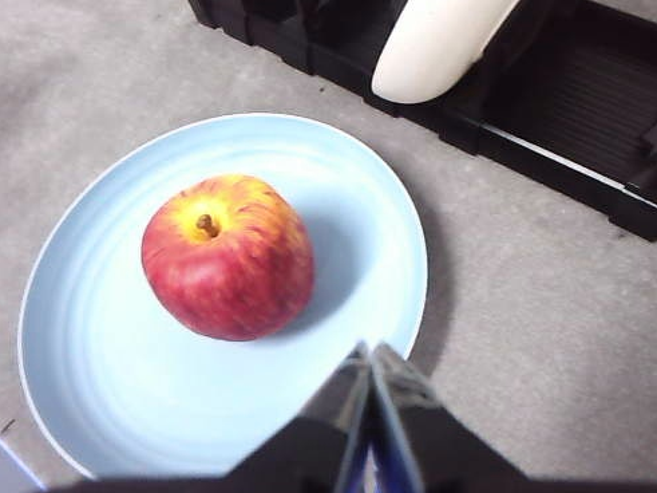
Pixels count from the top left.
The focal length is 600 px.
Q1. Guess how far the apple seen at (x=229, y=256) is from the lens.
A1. About 246mm.

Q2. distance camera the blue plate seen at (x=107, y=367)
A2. Somewhere near 305mm.

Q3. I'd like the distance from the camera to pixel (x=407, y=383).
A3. 109mm or so.

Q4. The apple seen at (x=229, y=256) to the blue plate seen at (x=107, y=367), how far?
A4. Looks like 105mm.

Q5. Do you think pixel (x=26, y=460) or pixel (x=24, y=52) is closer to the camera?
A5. I'd say pixel (x=26, y=460).

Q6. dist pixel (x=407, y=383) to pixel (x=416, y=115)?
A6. Best guess: 254mm.

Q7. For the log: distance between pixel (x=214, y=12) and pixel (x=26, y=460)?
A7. It's about 284mm.

